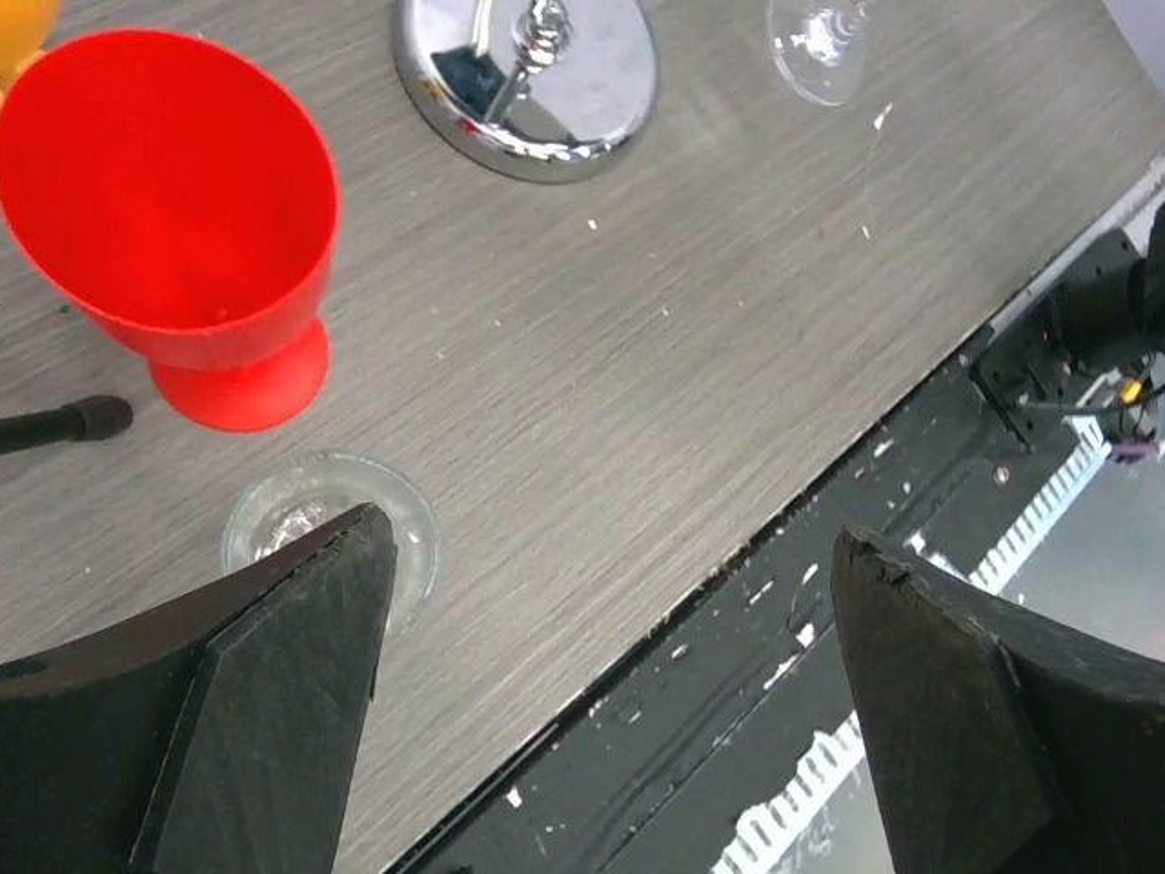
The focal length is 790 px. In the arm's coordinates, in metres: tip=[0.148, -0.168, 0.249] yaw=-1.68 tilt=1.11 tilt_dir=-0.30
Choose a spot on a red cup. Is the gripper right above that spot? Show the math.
Red cup: at (162, 155)
Spot straight below the gripper: (437, 575)
Offset right in the image ≈ -0.109 m
Offset up in the image ≈ 0.127 m
Image right, in the arm's axes = (cos(yaw), sin(yaw)) = (cos(-1.68), sin(-1.68)) = (-0.109, -0.994)
Image up, in the arm's axes = (-sin(yaw), cos(yaw)) = (0.994, -0.109)
Move = offset right × image right + offset up × image up = -0.109 × (-0.109, -0.994) + 0.127 × (0.994, -0.109) = (0.138, 0.095) m
Goal = tip + move = (0.148, -0.168) + (0.138, 0.095) = (0.286, -0.073) m
Length of the move = √(0.138² + 0.095²) = 0.168 m
Lined up (within 0.02 m)? 0.168 ≥ 0.02, so no
